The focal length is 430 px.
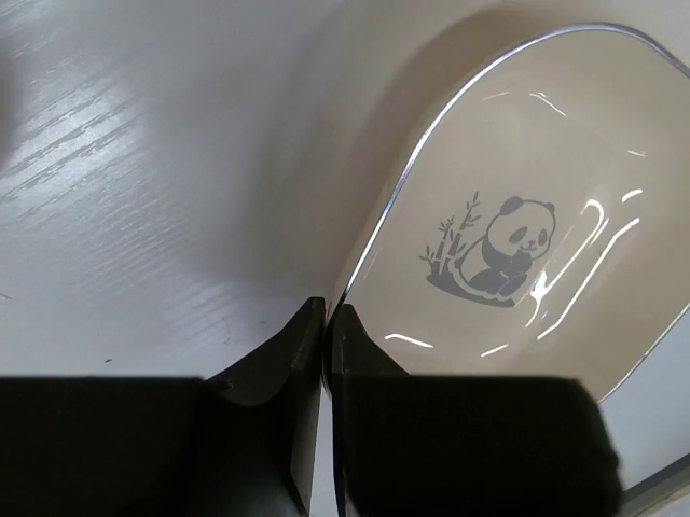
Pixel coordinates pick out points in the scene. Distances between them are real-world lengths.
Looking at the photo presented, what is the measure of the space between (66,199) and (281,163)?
61 mm

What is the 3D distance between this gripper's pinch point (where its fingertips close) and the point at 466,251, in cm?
5.9

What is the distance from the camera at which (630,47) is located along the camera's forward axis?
0.14 metres

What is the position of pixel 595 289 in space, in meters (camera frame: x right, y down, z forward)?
(0.117, 0.012, 0.196)

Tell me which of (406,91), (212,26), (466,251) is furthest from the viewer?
(466,251)

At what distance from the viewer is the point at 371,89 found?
0.13m

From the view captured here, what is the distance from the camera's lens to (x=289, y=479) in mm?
73

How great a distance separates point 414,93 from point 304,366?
89 mm

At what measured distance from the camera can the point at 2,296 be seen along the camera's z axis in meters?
0.12

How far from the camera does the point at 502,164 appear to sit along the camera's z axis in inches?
5.94

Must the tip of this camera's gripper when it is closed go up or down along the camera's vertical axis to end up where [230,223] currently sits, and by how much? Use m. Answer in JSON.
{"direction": "up", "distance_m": 0.029}

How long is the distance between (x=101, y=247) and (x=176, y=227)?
0.02m

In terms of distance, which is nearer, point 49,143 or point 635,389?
point 49,143

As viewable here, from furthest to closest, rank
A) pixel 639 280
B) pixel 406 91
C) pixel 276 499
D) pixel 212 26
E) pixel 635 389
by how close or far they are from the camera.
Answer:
pixel 635 389, pixel 639 280, pixel 406 91, pixel 212 26, pixel 276 499

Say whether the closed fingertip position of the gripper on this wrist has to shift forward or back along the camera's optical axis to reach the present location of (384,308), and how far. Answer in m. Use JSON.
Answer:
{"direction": "forward", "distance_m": 0.019}

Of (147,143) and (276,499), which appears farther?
(147,143)

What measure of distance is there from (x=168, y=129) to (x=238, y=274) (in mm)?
50

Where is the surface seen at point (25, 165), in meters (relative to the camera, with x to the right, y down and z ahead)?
(-0.084, -0.026, 0.111)

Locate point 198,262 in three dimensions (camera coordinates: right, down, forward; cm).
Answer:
(-4.7, 0.0, 13.7)

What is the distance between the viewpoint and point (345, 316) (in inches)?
4.93

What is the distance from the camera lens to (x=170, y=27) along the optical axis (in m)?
0.10

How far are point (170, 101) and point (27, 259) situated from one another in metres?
0.06

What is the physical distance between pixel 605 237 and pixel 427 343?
90 mm

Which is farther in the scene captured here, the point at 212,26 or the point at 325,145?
the point at 325,145

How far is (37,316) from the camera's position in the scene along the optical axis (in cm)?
13.1

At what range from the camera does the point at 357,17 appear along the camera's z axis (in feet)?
0.38

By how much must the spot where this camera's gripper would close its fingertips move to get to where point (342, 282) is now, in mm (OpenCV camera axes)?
(5, -9, 7)
